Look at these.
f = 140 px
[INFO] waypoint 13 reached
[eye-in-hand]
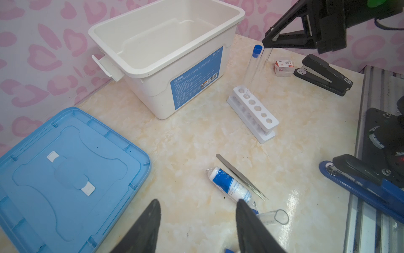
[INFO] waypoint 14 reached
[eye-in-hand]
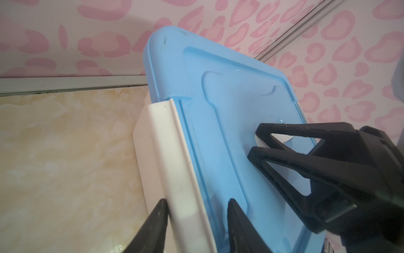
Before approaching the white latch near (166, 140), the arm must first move 1.8 centimeters to the left and 3.9 centimeters up.
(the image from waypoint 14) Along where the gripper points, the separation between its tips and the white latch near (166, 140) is 1.7 centimeters.
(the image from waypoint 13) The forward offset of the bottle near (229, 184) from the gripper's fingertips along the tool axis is 14.0 centimeters.
